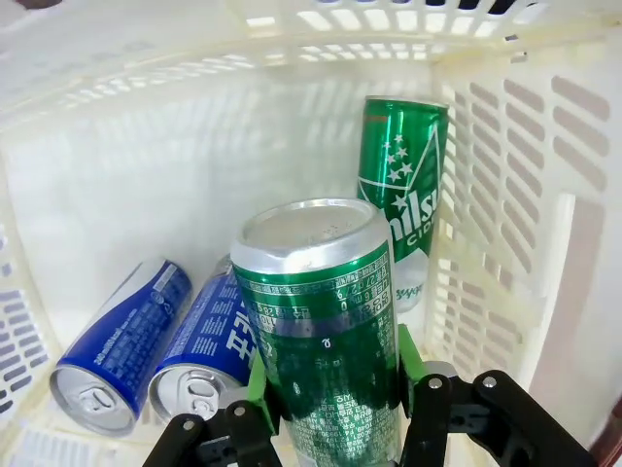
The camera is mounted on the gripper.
Give me the range from the camera to the green can at (325, 331).
9.8 centimeters

Please verify whether the lens is less than 5 centimeters from the spot at (582, 327). (yes/no)
no

Work out whether the spot at (252, 445) or the spot at (450, 325) is the more distant one.
the spot at (450, 325)

For the log: distance between the spot at (252, 445) and the green can at (325, 331)?
3.9 centimeters

Estimate depth: the spot at (538, 149).
12.1 centimeters

Guess how far the spot at (112, 327) is from the lens.
17.0 centimeters

Where along the depth axis is the spot at (110, 233), counting from the camera?
24.7 centimeters

